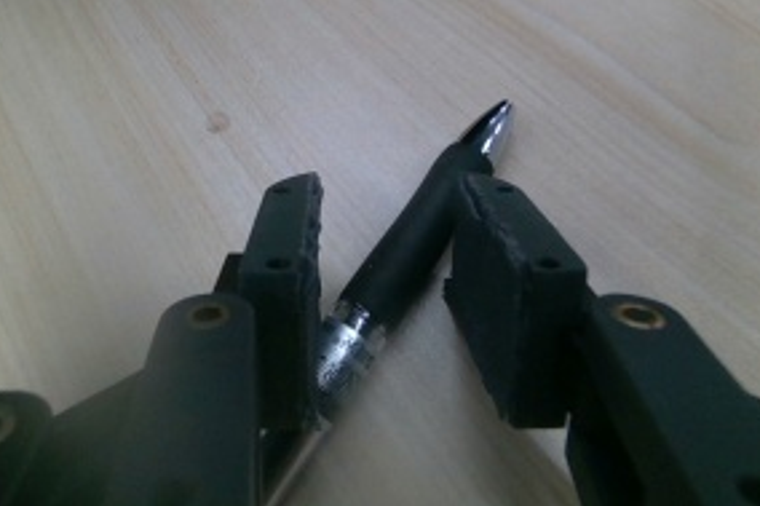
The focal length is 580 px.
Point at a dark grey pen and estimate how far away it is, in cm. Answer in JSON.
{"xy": [384, 287], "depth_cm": 10.6}
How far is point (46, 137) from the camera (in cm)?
14.7
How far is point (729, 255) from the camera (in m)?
0.11
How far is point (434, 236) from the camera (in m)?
0.10
